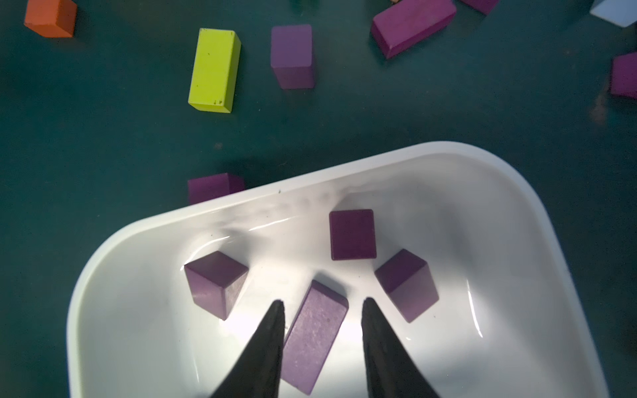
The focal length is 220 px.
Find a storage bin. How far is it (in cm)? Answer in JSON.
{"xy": [380, 159], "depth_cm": 11.3}
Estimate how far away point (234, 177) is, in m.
0.17
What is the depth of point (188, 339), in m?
0.17
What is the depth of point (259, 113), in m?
0.19
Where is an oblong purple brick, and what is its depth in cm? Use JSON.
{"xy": [314, 338], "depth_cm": 15.4}
